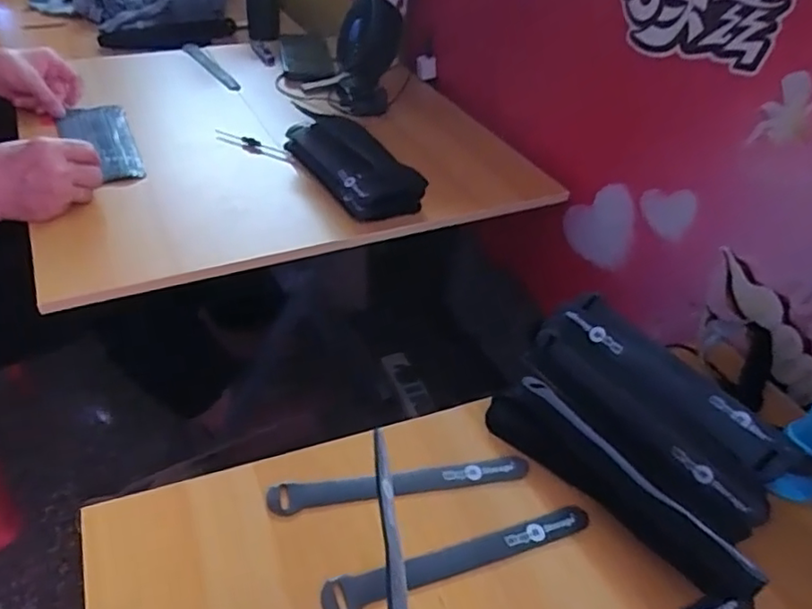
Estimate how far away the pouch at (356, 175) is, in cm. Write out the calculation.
Edge pixels: (300, 125), (409, 215)
Real span ≈ 16.6 cm
Span in pixels = √((409 - 300)² + (215 - 125)²) = 141 px
Focal length ≈ 600 px
Depth = focal length · real span / span in pixels = 600 · 16.6 / 141 = 70.6 cm
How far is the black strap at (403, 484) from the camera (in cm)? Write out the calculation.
Edge pixels: (265, 502), (526, 462)
Real span ≈ 19.6 cm
Span in pixels = √((526 - 265)² + (502 - 462)²) = 264 px
Depth = focal length · real span / span in pixels = 600 · 19.6 / 264 = 44.5 cm
